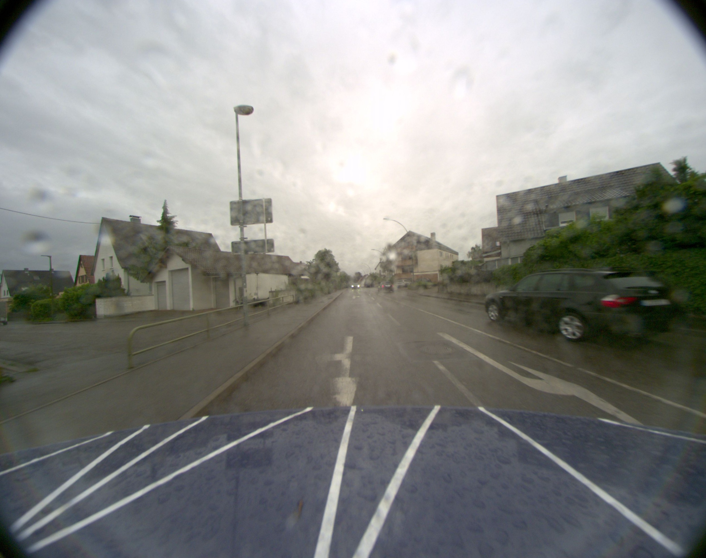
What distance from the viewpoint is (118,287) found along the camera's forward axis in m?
20.7

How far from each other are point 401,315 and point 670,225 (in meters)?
8.82

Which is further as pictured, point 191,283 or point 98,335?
point 191,283

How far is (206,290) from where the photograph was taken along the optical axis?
1963 centimetres

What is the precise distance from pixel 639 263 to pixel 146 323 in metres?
22.4

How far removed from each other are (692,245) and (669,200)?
1.61 meters

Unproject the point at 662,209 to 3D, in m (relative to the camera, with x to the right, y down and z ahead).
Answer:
(9.11, -2.12, 7.33)

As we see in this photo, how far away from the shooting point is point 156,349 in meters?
7.04

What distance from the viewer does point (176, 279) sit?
66.9 feet

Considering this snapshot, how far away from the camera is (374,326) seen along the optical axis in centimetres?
881

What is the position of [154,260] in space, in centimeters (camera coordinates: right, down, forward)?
(-1978, -208, 2451)

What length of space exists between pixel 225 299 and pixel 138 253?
472 inches

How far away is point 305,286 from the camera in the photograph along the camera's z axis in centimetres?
1958

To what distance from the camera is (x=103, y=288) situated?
2026 cm

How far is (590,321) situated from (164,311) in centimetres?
2621

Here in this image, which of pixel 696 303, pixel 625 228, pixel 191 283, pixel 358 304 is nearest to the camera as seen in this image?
pixel 696 303

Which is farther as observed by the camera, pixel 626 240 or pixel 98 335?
pixel 98 335

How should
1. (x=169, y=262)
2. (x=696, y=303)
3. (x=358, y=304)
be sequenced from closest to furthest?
(x=696, y=303) → (x=358, y=304) → (x=169, y=262)

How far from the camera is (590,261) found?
381 inches

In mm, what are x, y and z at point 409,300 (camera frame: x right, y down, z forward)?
(4003, 1362, 18016)

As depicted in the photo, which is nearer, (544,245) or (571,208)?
(544,245)

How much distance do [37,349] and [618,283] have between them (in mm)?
16549

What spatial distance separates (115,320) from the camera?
18386 mm
